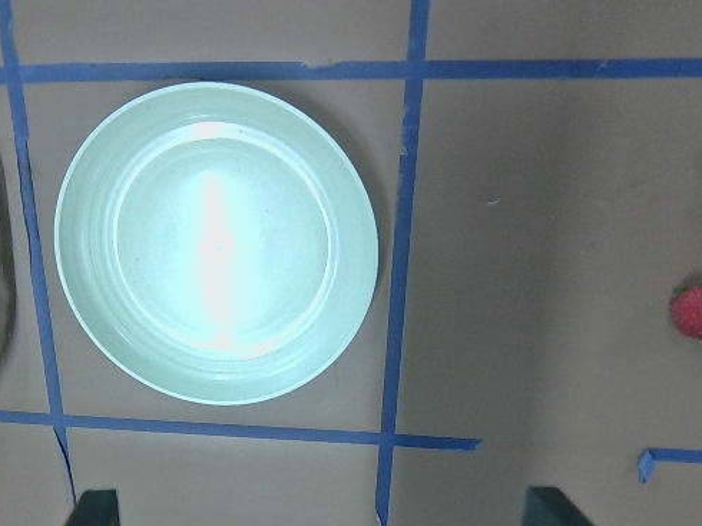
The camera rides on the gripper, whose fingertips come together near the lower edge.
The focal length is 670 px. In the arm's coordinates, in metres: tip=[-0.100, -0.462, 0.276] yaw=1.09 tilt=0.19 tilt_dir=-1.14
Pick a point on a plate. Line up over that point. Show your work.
Plate: pixel (217, 230)
Spot straight below the gripper: (347, 257)
Gap right in the image ≈ -0.081 m
Gap up in the image ≈ 0.014 m
Image right, in the arm's axes = (cos(yaw), sin(yaw)) = (cos(1.09), sin(1.09)) = (0.462, 0.887)
Image up, in the arm's axes = (-sin(yaw), cos(yaw)) = (-0.887, 0.462)
Move = gap right · image right + gap up · image up = -0.081 · (0.462, 0.887) + 0.014 · (-0.887, 0.462) = (-0.050, -0.065) m
Target = tip + move = (-0.100, -0.462) + (-0.050, -0.065) = (-0.150, -0.527) m
Distance to move = √((-0.050)² + (-0.065)²) = 0.082 m
Lined up already (within 0.02 m)? 0.082 ≥ 0.02, so no
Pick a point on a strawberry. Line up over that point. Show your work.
Strawberry: pixel (694, 307)
Spot straight below the gripper: (347, 257)
Gap right in the image ≈ 0.196 m
Gap up in the image ≈ -0.026 m
Image right, in the arm's axes = (cos(yaw), sin(yaw)) = (cos(1.09), sin(1.09)) = (0.462, 0.887)
Image up, in the arm's axes = (-sin(yaw), cos(yaw)) = (-0.887, 0.462)
Move = gap right · image right + gap up · image up = 0.196 · (0.462, 0.887) + (-0.026) · (-0.887, 0.462) = (0.114, 0.162) m
Target = tip + move = (-0.100, -0.462) + (0.114, 0.162) = (0.014, -0.300) m
Distance to move = √(0.114² + 0.162²) = 0.198 m
Lined up already (within 0.02 m)? 0.198 ≥ 0.02, so no
